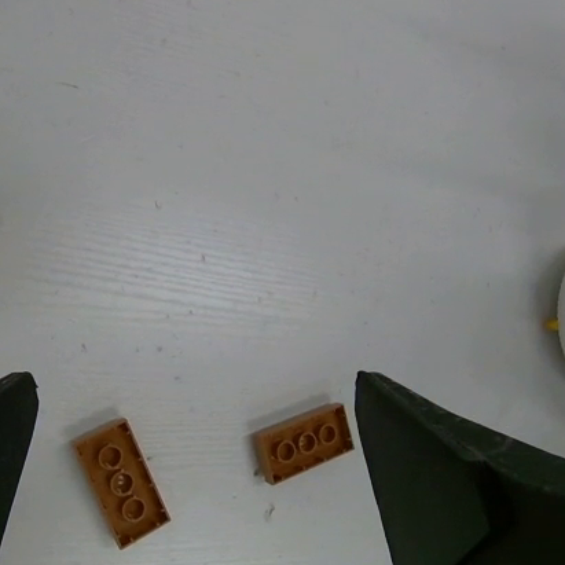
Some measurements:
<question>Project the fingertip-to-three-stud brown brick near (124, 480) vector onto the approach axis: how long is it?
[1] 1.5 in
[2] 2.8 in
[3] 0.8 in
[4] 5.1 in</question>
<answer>[1]</answer>
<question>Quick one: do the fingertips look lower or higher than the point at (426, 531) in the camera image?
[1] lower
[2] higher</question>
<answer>[2]</answer>
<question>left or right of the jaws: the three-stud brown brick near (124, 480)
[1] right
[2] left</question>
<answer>[2]</answer>
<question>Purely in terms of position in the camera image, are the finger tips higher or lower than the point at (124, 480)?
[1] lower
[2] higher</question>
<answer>[2]</answer>
